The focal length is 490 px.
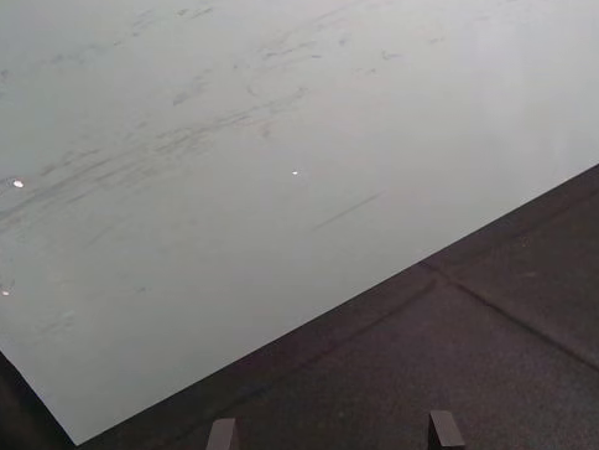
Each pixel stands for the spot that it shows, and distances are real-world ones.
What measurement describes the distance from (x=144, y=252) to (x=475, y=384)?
1.504 feet

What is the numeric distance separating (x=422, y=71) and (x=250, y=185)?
276 mm

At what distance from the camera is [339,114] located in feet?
2.161

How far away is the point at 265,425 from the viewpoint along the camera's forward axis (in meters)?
0.468

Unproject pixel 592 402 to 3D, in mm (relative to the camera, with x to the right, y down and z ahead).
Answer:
(194, 117, 311)

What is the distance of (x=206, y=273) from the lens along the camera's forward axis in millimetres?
684

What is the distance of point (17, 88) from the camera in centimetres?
62.9

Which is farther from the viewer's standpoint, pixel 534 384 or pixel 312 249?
pixel 312 249

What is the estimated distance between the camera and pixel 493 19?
658 mm

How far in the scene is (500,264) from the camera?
54.0cm

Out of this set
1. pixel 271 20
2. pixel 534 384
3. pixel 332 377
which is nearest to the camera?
pixel 534 384

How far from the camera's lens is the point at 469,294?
0.519 metres

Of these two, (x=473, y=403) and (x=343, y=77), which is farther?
(x=343, y=77)

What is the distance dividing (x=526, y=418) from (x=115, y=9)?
0.628m

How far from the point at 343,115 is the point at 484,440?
0.446 m

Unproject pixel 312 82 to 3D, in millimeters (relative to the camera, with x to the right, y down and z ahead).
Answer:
(17, -185, 646)

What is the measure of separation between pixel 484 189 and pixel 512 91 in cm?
14.2

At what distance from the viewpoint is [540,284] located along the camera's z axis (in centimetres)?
47.4

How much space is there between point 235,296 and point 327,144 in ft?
0.809

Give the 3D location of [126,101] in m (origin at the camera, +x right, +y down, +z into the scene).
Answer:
(-0.219, -0.157, 0.638)

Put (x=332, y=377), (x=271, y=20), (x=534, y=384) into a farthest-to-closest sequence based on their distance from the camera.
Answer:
(x=271, y=20) > (x=332, y=377) > (x=534, y=384)

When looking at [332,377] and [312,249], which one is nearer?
[332,377]

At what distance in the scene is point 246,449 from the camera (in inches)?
17.73
